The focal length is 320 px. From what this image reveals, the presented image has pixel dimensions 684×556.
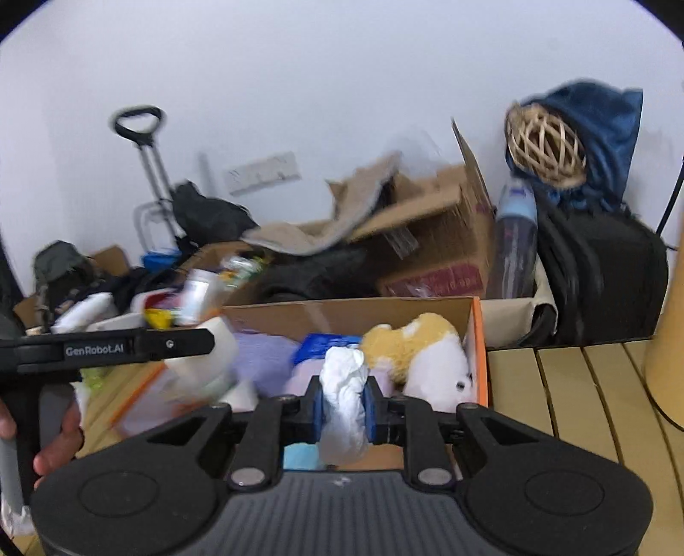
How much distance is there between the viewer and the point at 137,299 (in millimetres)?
481

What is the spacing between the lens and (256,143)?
832 millimetres

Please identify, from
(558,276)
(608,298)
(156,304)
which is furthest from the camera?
(156,304)

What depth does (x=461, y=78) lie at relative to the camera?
59.4 centimetres

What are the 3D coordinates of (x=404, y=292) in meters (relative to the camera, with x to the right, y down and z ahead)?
(0.097, -0.027, 0.499)

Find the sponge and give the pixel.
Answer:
[205,364]

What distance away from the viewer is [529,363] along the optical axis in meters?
0.29

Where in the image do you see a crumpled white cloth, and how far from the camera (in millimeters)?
(344,402), 121 millimeters

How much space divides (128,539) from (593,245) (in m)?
0.59

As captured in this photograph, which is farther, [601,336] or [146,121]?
[146,121]

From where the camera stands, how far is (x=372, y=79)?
65.8cm

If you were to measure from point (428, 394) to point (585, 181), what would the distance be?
24.09 inches

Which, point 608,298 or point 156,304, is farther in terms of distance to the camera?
point 156,304

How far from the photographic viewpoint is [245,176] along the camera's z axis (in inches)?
35.44

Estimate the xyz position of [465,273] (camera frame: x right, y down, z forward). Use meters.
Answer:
(0.183, -0.053, 0.451)

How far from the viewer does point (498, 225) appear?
1.404 feet

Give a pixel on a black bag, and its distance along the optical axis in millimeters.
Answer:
(599,274), 260 millimeters

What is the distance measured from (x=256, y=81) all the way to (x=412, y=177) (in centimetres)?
53.8

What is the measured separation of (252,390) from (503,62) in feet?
2.89

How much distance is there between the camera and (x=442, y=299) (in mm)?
309
